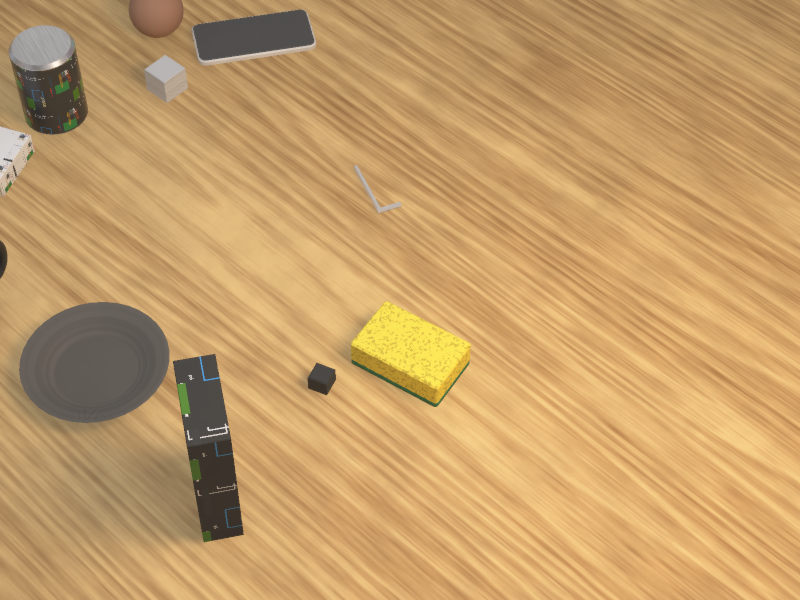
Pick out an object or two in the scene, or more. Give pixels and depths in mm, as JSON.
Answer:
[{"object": "phone", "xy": [253, 37], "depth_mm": 1864}, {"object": "hex key", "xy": [371, 194], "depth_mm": 1710}]

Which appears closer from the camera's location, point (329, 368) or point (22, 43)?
point (329, 368)

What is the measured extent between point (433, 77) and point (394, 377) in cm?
46.0

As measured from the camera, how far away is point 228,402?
1538mm

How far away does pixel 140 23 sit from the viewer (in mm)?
1833

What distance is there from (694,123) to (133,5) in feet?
2.263

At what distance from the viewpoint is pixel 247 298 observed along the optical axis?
5.321 ft

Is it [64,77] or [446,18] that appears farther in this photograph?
[446,18]

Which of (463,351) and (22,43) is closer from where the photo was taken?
(463,351)

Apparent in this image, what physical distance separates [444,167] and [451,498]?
0.441 metres

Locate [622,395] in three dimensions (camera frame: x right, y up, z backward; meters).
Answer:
(0.229, -0.098, -1.552)

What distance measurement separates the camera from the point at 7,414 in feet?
5.003

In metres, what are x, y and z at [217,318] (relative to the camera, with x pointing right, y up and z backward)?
(-0.194, -0.020, -1.604)

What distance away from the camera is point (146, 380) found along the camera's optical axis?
1540mm

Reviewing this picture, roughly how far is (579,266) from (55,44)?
638mm

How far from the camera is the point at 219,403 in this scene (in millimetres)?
1334

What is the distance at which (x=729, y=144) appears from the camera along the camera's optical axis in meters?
1.775

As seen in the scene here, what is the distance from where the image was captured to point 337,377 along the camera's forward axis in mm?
1560
